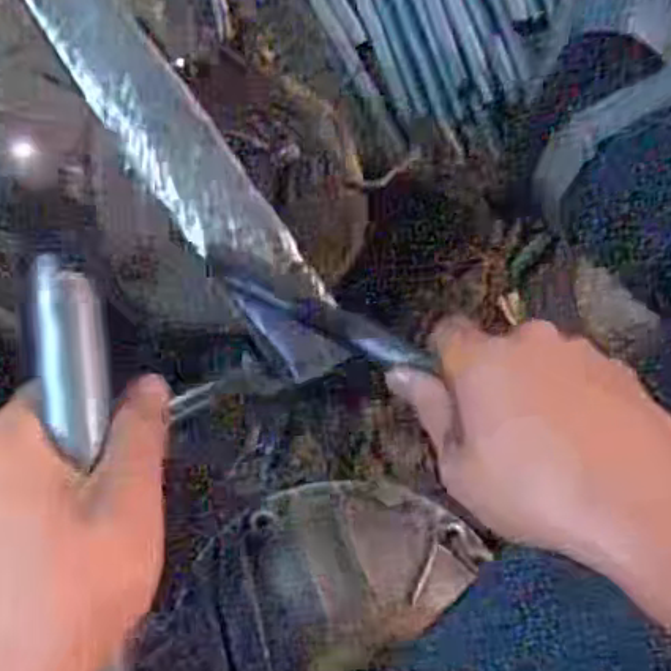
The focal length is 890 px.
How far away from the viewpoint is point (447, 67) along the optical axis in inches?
31.08

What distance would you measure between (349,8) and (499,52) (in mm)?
136

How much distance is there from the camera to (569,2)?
75.2 cm

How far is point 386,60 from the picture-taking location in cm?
79.7

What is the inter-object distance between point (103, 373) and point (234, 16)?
543 mm

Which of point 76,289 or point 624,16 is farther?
point 624,16

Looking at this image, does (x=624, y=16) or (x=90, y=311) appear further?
(x=624, y=16)

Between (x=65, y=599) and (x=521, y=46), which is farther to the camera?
(x=521, y=46)

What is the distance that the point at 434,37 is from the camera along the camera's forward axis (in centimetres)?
79.0

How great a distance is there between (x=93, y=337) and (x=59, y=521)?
0.07 meters

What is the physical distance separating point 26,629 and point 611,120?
531 mm

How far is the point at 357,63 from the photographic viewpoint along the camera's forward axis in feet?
2.61

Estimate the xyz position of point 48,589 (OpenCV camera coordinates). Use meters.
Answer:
(-0.098, 0.087, 0.294)

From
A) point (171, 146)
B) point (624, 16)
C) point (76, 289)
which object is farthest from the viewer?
point (624, 16)

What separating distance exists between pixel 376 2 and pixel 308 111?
110mm

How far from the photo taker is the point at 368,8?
794mm

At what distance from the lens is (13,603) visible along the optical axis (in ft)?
0.95

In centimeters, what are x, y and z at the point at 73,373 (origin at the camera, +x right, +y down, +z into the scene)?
(-9.6, 1.4, 32.1)

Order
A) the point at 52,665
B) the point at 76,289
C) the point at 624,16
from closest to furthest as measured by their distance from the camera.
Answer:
the point at 52,665
the point at 76,289
the point at 624,16

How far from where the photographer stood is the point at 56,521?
30.0 centimetres

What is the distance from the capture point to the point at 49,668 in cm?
28.8

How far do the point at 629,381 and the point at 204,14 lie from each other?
56.4 centimetres

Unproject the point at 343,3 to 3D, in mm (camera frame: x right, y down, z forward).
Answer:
(6, -287, 794)
